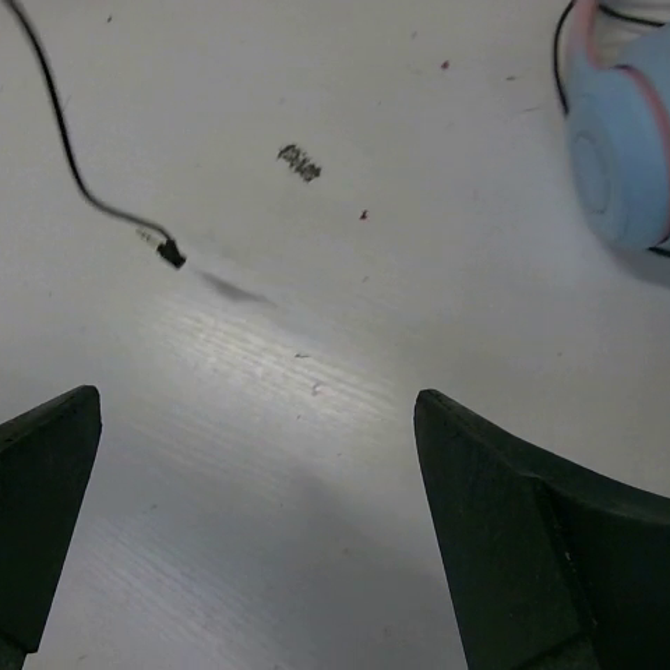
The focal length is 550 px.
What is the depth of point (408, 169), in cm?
27.6
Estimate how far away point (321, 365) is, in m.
0.265
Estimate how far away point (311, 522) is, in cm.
24.8
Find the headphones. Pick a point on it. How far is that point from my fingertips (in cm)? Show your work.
Where the fingertips would meet: pixel (254, 401), depth ≈ 14.9 cm
Headphones: pixel (641, 110), depth ≈ 17.8 cm
Forward = object depth - fingertip depth = 17.8 - 14.9 = 2.9 cm
Right of the fingertips ≈ 12.6 cm
Down from the fingertips ≈ -9.1 cm
Distance = √(forward² + right² + down²) = √(2.9² + 12.6² + (-9.1)²) = 15.8 cm
